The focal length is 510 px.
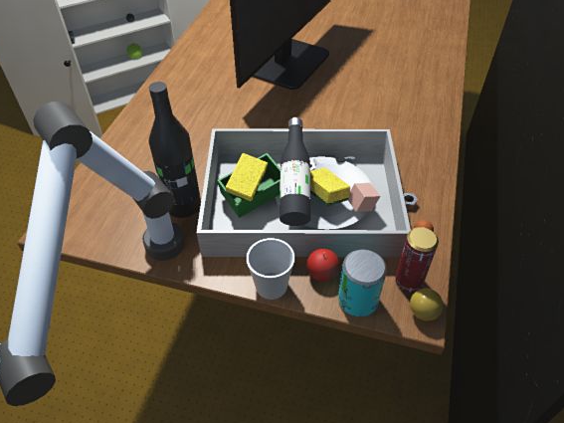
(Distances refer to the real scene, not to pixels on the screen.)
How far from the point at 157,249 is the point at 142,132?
0.40 m

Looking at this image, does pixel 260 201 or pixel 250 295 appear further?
pixel 260 201

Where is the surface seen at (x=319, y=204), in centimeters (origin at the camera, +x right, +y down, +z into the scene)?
(8.1, -1.5, 108.8)

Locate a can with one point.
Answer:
(416, 259)

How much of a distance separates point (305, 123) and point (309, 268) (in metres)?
0.47

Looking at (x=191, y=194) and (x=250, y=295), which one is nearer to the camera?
(x=250, y=295)

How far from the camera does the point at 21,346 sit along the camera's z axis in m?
0.65

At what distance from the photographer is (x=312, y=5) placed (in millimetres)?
1441

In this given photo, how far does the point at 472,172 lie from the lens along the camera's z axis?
222.1 cm

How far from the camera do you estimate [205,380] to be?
5.912 ft

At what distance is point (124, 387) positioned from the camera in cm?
178.8

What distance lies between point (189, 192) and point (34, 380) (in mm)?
478

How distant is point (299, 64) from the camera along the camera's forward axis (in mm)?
1434

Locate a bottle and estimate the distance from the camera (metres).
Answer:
(294, 178), 0.985 metres

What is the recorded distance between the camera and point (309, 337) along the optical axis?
190.7cm

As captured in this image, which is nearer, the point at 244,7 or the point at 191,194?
the point at 191,194

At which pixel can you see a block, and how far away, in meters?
(363, 197), 1.013 meters

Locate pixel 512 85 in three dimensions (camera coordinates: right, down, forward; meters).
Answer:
(0.810, -0.443, 1.773)

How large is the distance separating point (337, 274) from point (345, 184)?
7.30 inches

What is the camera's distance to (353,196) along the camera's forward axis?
1.04 meters
